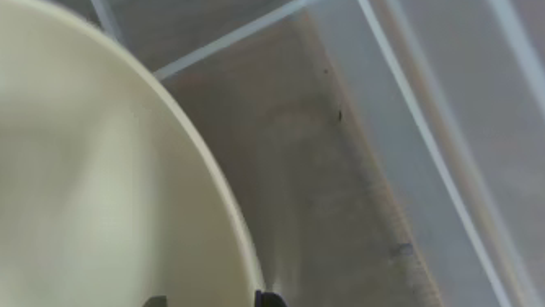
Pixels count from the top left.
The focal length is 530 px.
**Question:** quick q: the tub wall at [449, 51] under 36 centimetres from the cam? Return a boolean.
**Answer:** True

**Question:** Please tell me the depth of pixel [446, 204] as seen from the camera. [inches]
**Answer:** Roughly 7.3 inches from the viewpoint.

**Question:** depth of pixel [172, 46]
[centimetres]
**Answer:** Maybe 18.8 centimetres.

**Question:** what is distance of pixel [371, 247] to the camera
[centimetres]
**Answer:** Pixel [371, 247] sits about 18.9 centimetres away.

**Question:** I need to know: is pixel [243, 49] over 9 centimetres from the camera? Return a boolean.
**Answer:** True

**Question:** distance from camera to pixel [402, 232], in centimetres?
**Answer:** It's about 18.7 centimetres away.

